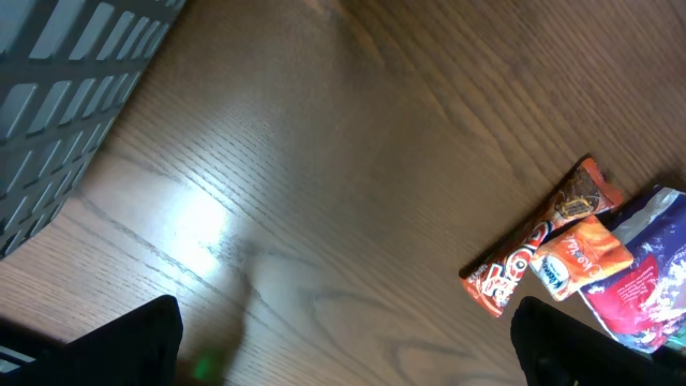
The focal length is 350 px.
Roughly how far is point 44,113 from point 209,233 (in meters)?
0.188

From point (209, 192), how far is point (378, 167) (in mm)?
153

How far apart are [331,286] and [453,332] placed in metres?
0.152

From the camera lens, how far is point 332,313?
36.0cm

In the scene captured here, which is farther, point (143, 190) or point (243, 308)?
point (243, 308)

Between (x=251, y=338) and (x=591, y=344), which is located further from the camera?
(x=251, y=338)

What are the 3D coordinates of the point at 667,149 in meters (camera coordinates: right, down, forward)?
(0.328, -0.045, 0.351)

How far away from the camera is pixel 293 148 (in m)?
0.304

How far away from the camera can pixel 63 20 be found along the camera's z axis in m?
0.119

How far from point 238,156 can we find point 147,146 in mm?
74

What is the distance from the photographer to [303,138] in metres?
0.303

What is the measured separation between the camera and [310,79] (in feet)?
0.950

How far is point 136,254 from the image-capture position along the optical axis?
316 millimetres

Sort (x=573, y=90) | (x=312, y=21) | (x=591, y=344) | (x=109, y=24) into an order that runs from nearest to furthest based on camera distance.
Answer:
(x=591, y=344) → (x=109, y=24) → (x=312, y=21) → (x=573, y=90)

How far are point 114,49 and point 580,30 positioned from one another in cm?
35.6

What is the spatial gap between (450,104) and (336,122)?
0.341ft

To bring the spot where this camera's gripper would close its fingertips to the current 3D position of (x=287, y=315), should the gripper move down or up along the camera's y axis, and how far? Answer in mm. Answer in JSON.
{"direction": "down", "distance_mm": 91}

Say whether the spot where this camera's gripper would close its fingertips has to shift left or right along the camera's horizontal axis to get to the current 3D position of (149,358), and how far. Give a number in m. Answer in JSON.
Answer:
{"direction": "left", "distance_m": 0.046}

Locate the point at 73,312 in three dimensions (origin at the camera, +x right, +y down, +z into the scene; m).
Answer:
(-0.257, 0.112, 0.325)

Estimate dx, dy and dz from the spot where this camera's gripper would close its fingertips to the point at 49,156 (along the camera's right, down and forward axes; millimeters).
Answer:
(-149, -53, 79)

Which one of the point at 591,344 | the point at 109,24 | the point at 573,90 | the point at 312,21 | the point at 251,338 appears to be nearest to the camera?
the point at 591,344

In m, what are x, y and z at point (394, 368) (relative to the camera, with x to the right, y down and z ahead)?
(0.056, 0.197, 0.391)

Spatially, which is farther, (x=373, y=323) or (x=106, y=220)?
(x=373, y=323)

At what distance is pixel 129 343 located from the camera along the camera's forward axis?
7.5cm

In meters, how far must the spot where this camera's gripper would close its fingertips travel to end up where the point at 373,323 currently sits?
0.295

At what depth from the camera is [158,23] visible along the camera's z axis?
19.7 centimetres

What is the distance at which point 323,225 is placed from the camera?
329 mm
